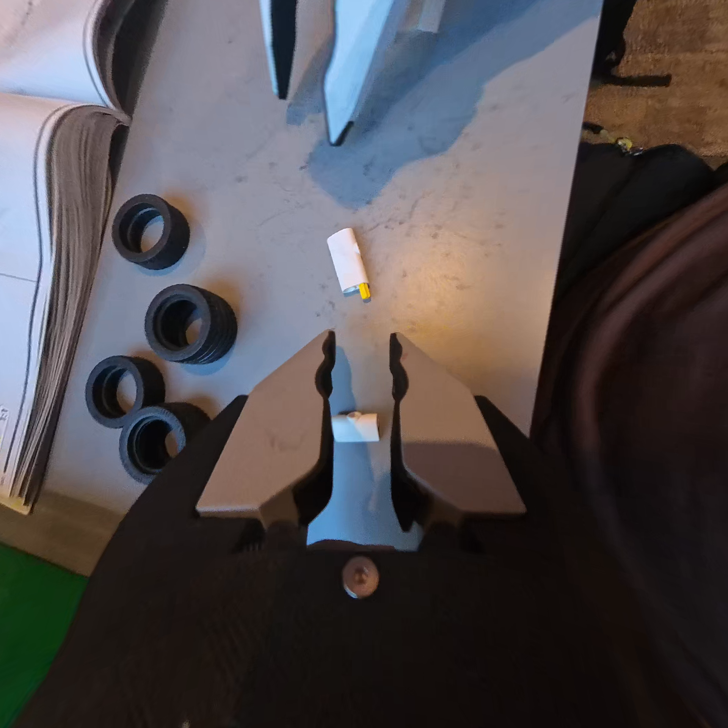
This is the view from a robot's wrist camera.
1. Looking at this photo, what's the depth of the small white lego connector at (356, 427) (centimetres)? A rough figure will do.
16 centimetres.
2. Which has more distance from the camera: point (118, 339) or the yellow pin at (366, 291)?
Point (118, 339).
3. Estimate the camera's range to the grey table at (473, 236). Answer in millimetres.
160 millimetres.
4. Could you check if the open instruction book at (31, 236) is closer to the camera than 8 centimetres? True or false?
False.
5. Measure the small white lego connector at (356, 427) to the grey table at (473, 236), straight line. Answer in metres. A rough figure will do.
0.12 metres.
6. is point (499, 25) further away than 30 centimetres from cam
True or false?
False.
